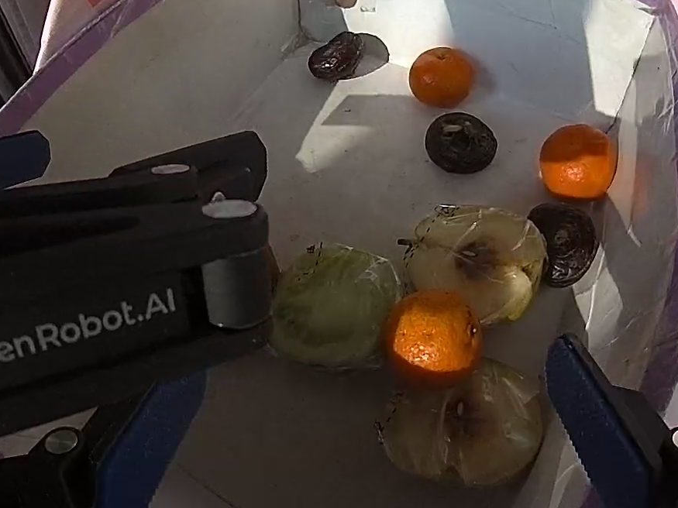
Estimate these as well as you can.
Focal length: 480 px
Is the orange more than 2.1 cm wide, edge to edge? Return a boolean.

True

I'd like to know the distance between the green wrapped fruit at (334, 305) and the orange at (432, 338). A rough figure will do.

5 cm.

